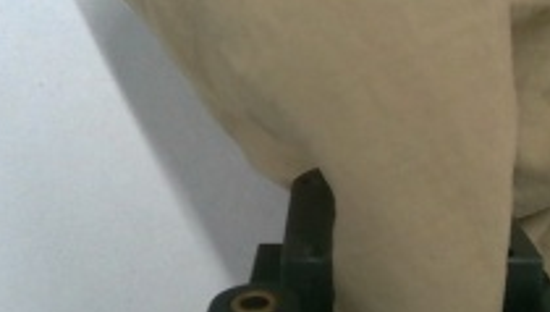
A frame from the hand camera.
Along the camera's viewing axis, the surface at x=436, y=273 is 6.5 cm out.
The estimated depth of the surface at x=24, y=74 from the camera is 15.7 cm.
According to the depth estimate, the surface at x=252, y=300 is 7.3 cm from the camera.
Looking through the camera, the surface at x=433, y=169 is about 6.6 cm away.
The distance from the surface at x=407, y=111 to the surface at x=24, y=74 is 12.2 cm.
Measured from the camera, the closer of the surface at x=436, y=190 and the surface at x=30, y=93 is the surface at x=436, y=190.
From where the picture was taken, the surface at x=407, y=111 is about 6.6 cm away.
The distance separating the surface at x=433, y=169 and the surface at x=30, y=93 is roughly 12.1 cm.
